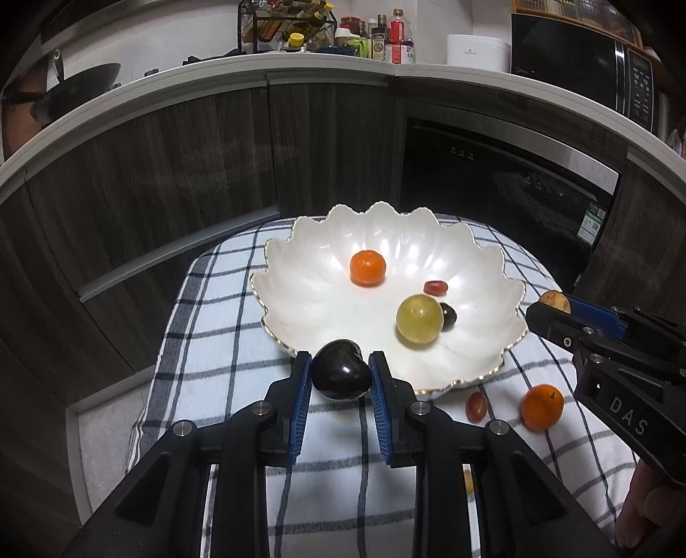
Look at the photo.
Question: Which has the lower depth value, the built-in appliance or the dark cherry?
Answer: the dark cherry

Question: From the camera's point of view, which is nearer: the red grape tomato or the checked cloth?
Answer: the checked cloth

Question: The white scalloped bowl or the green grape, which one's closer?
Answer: the green grape

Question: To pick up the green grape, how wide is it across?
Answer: 4.6 cm

